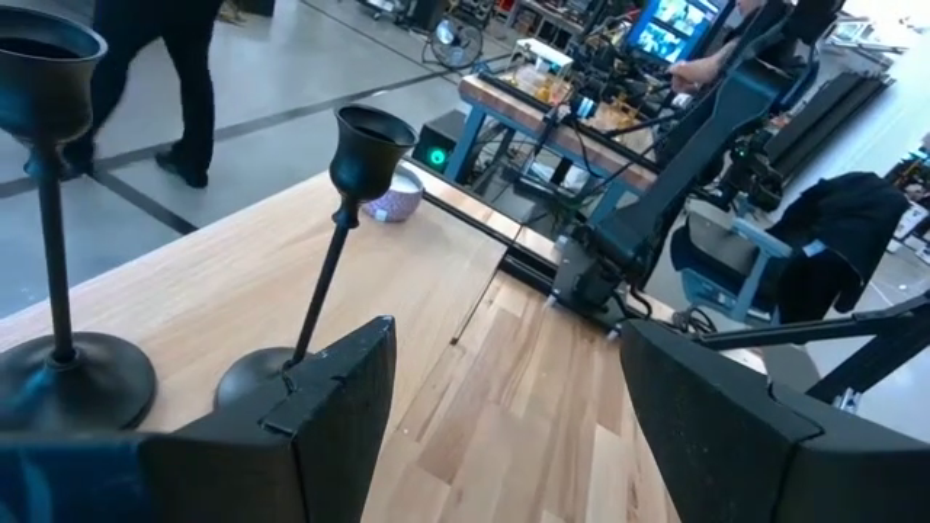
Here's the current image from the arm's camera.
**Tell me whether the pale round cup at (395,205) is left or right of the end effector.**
left

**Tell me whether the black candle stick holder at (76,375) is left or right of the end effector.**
left

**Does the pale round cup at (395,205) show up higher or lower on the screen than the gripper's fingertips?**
higher

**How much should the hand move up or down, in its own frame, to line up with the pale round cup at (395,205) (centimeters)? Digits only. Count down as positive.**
4.1

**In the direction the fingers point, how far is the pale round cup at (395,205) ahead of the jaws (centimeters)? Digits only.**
33.2

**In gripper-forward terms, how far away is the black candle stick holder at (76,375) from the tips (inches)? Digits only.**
3.1

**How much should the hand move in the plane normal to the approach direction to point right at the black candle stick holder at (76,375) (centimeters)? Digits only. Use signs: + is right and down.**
(-18.2, 5.9)

